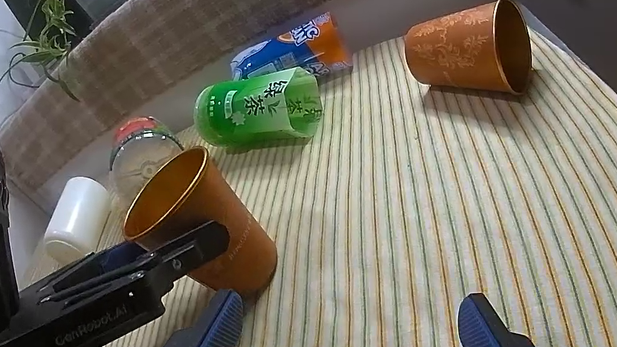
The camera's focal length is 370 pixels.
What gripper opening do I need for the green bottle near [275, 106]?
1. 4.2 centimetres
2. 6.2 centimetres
2.
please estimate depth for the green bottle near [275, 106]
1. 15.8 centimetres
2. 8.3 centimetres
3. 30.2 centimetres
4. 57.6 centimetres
3.
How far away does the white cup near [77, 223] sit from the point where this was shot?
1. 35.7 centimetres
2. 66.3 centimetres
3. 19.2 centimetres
1.
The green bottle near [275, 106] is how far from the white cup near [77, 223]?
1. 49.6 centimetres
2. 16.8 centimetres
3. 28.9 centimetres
3.
